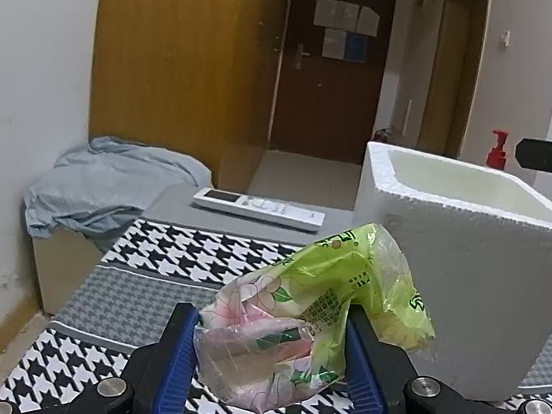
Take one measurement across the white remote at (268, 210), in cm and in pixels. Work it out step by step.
True size: about 19.3 cm
Opposite edges: (195, 194), (323, 223)
Apparent size = sqrt((323 - 195)^2 + (223 - 194)^2) = 131 px
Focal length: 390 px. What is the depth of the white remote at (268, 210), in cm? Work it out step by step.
Distance from the camera = focal length * true size / apparent size = 390 * 19.3 / 131 = 57.5 cm
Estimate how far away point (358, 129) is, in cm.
392.9
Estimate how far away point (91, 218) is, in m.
1.102
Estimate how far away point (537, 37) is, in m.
1.304
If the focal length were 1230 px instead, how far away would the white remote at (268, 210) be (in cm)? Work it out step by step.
Distance from the camera = focal length * true size / apparent size = 1230 * 19.3 / 131 = 181.2 cm
